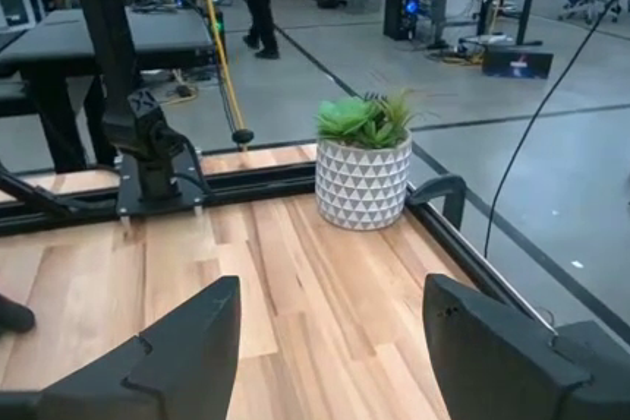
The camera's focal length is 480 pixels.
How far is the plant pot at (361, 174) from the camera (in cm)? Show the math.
Actual size: about 12.4 cm
Opposite edges: (317, 182), (406, 182)
Size in the image = 406 - 317 = 89 px
Distance = focal length * actual size / size in the image = 480 * 12.4 / 89 = 66.9 cm
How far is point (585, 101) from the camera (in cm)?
357.4
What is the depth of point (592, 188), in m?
2.478
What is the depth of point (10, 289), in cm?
58.2
